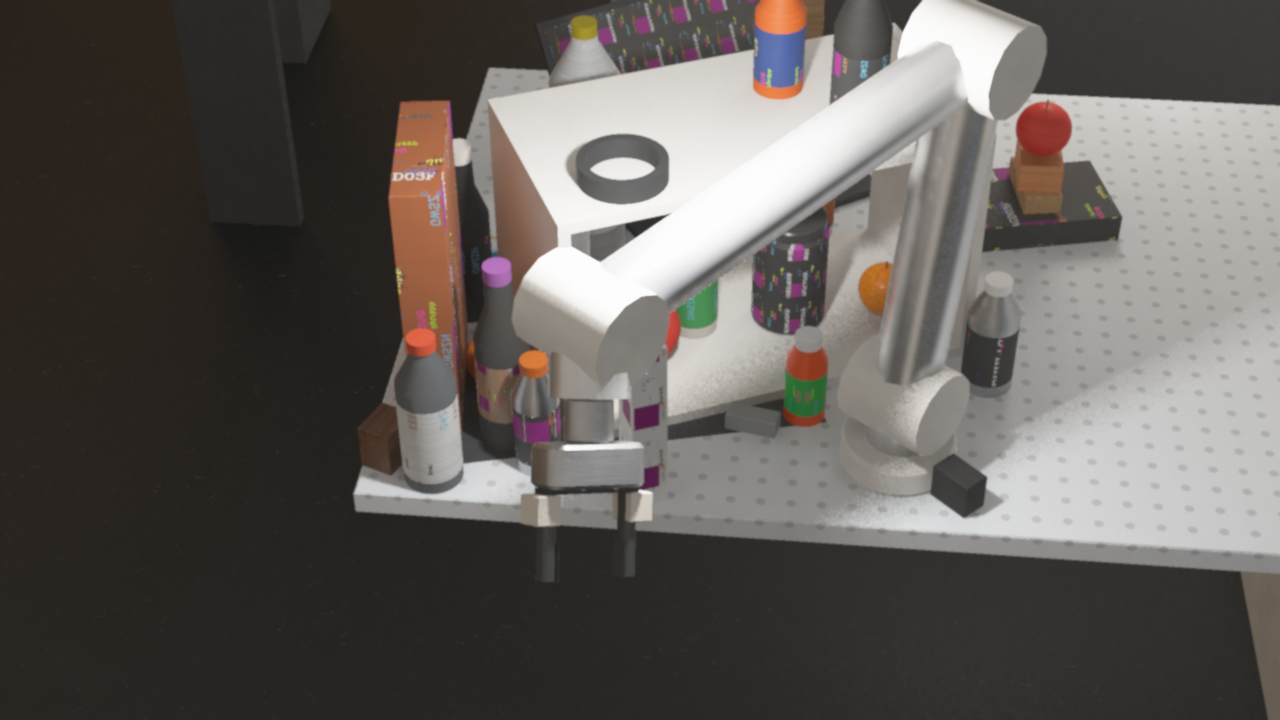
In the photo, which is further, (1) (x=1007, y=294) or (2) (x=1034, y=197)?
(2) (x=1034, y=197)

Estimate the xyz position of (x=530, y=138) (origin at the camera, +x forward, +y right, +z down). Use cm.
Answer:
(208.9, -11.7, -23.7)

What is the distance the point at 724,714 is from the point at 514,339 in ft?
3.363

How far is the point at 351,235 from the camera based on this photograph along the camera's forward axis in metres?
3.846

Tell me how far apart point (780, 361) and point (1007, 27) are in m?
0.564

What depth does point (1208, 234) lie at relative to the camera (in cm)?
246.1

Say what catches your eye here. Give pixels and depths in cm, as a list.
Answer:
- bottle [991, 338]: 216.3 cm

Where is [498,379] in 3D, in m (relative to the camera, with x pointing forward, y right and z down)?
(2.088, -0.151, 0.021)

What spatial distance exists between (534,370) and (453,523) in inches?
47.99

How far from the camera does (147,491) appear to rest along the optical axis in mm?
3278

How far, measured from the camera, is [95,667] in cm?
297.4

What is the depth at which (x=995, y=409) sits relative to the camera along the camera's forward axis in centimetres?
220.2

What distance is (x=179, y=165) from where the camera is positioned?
4043 millimetres

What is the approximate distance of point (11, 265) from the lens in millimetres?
3777

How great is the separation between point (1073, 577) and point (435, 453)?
1404 millimetres

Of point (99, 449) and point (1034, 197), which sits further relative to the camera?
point (99, 449)

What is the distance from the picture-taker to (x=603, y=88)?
2.167 metres

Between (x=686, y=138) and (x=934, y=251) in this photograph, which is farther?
(x=686, y=138)
